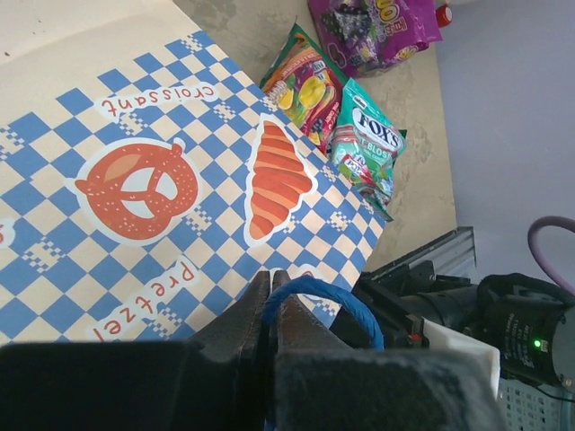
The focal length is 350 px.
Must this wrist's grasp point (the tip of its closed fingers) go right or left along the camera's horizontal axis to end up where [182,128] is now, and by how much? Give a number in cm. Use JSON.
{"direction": "left", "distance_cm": 5.1}

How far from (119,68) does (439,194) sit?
70.4cm

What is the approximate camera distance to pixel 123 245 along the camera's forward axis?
0.525 feet

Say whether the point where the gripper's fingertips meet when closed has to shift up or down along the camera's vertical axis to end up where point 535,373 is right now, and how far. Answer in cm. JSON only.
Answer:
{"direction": "down", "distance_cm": 7.9}

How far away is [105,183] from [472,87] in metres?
0.805

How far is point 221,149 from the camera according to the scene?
196mm

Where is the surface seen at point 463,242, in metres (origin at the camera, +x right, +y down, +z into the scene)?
(0.396, 0.056, 0.805)

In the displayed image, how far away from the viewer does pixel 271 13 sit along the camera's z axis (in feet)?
1.555

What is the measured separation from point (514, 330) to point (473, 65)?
2.243 ft

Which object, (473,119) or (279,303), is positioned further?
(473,119)

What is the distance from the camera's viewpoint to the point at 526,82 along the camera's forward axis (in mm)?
673

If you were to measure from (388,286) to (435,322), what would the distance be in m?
0.354

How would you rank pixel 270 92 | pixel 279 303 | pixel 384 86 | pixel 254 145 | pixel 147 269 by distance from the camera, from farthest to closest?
pixel 384 86 → pixel 270 92 → pixel 254 145 → pixel 147 269 → pixel 279 303

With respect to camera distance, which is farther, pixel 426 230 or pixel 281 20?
pixel 426 230

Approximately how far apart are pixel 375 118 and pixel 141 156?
0.369m

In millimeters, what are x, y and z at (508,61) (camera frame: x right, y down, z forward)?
(432, -313, 688)

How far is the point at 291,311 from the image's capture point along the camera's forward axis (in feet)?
0.318

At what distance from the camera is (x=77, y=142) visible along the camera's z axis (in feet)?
0.532

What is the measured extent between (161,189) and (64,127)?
2.02 inches

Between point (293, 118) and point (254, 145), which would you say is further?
point (293, 118)

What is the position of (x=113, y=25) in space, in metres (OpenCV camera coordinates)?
(-0.097, -0.105, 0.188)

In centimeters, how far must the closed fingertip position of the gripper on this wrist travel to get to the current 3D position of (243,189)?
6.5

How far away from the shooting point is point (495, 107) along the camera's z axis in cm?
72.6

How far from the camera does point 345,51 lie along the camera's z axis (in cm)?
49.1

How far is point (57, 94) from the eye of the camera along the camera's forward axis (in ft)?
0.538

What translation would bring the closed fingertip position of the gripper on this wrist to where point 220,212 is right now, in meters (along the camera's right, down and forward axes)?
(-0.029, -0.028, 0.036)

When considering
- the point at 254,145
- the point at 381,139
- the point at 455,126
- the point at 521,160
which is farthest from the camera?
the point at 455,126
